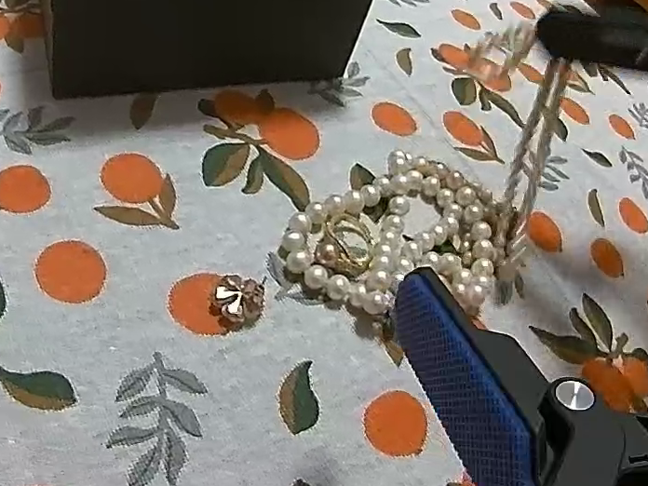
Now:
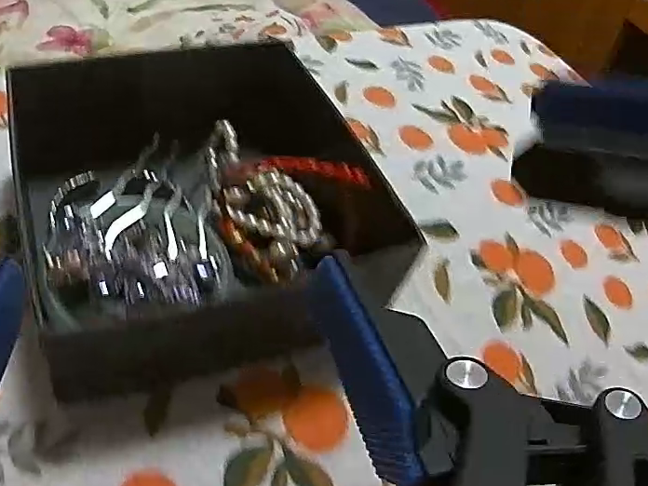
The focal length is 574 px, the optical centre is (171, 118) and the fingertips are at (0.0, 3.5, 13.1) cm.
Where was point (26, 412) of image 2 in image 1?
[24, 101]
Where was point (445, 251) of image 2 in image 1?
[407, 43]
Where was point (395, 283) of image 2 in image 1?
[355, 13]
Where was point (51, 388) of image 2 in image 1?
[50, 86]
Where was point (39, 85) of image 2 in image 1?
out of view
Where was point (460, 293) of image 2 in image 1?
[421, 70]
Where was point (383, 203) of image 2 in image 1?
out of view
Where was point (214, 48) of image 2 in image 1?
out of view
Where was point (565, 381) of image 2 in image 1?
[525, 156]
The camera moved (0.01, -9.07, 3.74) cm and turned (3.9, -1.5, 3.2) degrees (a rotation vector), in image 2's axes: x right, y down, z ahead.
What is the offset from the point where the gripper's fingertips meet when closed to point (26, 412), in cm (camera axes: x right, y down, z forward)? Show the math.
In image 1: (24, 101)
Lens distortion: too large to triangulate
Depth by eye ≈ 17.8 cm
Right of the camera ≈ -5.1 cm
Down from the camera ≈ 10.3 cm
Offset = (right, down, depth) - fingertips = (-5.1, 10.3, 17.8) - (0.0, 3.5, 13.1) = (-5.1, 6.8, 4.7) cm
If I closed now, would that point be between the fingertips? no
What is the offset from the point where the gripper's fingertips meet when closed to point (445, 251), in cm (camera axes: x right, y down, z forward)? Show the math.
In image 1: (407, 43)
Lens distortion: too large to triangulate
Depth by eye ≈ 24.5 cm
Right of the camera ≈ 13.0 cm
Down from the camera ≈ 6.3 cm
Offset = (right, down, depth) - fingertips = (13.0, 6.3, 24.5) - (0.0, 3.5, 13.1) = (13.0, 2.8, 11.4) cm
If I closed now, would that point be between the fingertips? no
